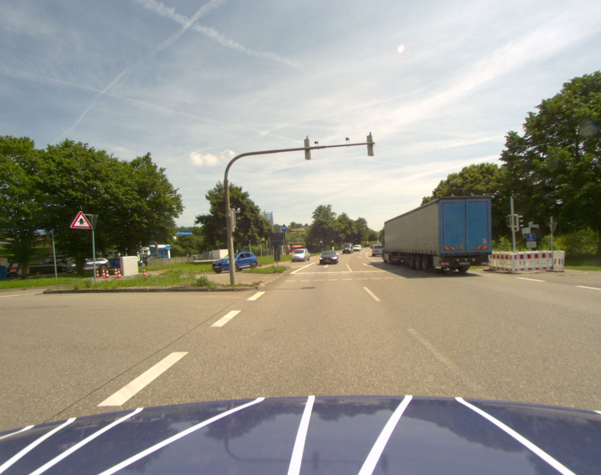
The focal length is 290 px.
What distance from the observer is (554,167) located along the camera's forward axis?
19673 mm

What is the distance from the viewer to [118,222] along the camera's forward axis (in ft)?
85.8

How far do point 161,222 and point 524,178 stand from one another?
35290 millimetres

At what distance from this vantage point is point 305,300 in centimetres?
944

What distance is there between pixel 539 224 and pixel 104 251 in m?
37.1

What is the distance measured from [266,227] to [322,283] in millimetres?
31890

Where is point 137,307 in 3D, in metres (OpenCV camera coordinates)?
(-5.07, 2.22, 9.04)

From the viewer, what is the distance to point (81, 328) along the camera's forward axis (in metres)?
6.79

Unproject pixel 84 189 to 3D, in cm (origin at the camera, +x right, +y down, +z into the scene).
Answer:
(-1686, -371, 2347)

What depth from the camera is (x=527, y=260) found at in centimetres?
1451

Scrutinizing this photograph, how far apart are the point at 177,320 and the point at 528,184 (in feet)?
86.7

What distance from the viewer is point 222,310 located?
803 cm

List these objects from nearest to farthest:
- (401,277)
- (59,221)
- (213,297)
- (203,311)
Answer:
(203,311) < (213,297) < (401,277) < (59,221)

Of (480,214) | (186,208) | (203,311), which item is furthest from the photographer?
(186,208)

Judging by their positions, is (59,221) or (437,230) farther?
(59,221)

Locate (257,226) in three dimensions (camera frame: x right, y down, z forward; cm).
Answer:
(-711, -167, 4839)

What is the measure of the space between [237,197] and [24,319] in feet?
112

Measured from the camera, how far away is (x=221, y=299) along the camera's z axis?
32.7ft

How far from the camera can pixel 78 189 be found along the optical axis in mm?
23244

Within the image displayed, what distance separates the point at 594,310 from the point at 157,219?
3008cm

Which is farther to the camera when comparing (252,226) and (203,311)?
(252,226)

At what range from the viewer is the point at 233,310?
812 cm

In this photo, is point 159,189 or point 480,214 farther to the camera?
point 159,189
